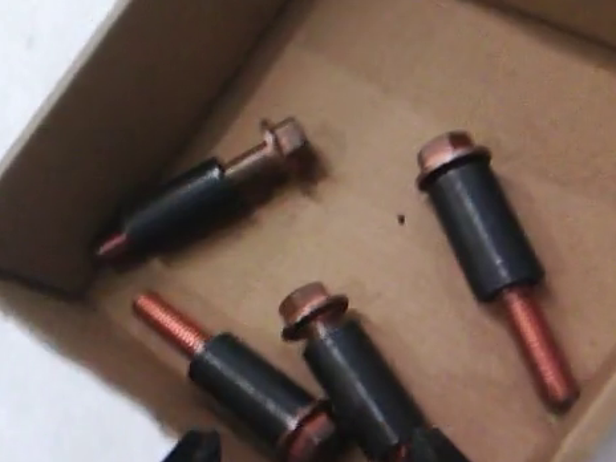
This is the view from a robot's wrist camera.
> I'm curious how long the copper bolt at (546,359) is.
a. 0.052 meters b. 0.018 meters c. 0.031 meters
c
